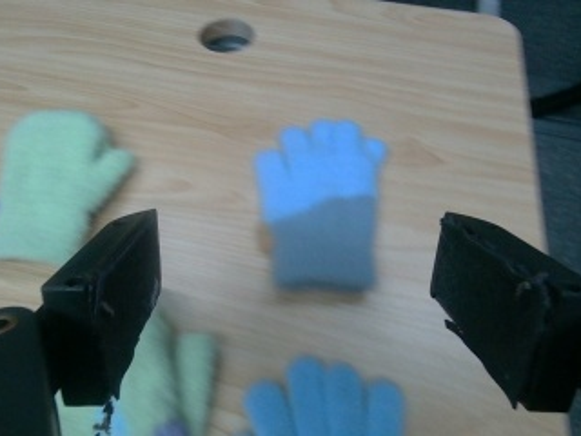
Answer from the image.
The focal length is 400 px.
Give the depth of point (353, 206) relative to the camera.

24.5 centimeters

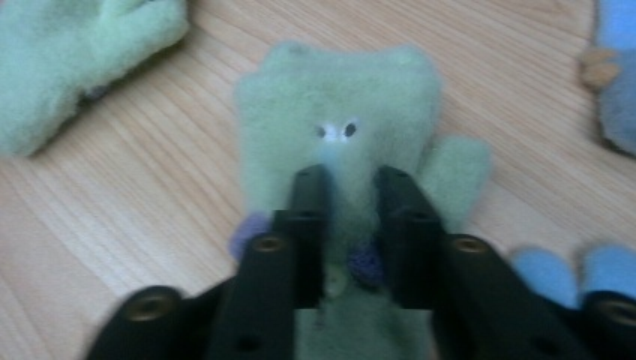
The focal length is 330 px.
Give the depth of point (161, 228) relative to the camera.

11.8 centimeters

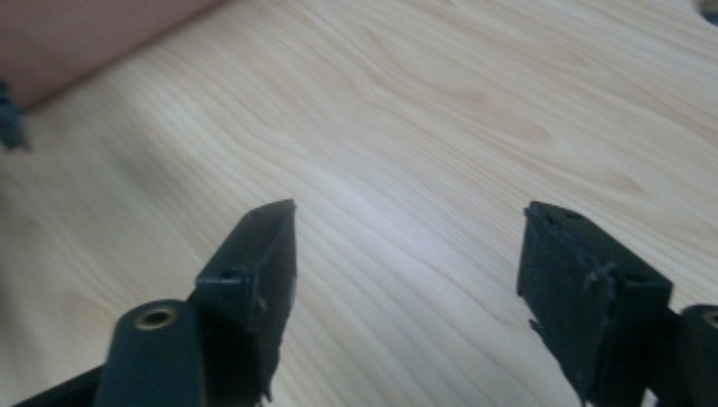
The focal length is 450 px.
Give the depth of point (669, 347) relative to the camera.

6.7 centimeters

